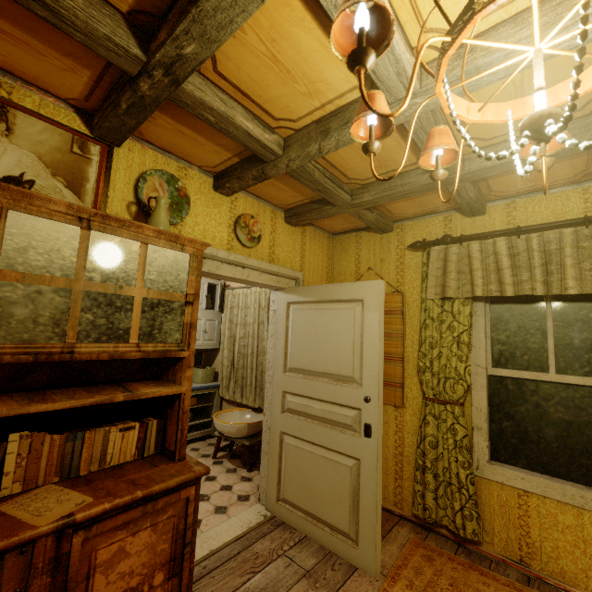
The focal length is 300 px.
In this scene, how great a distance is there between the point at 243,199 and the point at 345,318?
138 cm

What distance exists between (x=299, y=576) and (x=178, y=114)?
3126mm

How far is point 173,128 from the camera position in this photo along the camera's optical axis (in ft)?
6.10

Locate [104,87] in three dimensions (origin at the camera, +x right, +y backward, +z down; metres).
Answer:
(-1.01, -1.56, -1.10)

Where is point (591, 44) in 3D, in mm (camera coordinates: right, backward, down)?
(1216, -1218, -1033)

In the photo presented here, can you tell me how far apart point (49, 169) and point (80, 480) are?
5.25 feet

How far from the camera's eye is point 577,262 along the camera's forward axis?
6.84ft

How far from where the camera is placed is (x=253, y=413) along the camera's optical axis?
4.18 m

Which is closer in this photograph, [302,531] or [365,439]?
[365,439]

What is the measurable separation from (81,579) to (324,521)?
173 cm

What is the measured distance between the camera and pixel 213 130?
1866 mm

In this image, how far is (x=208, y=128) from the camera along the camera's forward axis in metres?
1.84

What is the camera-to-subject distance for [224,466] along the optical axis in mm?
3648

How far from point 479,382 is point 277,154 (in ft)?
7.91

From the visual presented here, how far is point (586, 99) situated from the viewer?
1.49 m

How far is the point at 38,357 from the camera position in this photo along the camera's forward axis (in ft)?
3.93

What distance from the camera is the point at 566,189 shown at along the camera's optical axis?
90.4 inches

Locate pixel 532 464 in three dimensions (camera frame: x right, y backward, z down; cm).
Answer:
(184, -230, 131)

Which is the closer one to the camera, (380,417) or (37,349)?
(37,349)

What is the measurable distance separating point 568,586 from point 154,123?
13.5ft

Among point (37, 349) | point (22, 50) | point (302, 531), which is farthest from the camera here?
point (302, 531)

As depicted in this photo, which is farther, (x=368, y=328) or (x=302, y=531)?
(x=302, y=531)

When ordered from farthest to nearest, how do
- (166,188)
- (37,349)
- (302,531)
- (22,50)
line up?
(302,531) → (166,188) → (22,50) → (37,349)
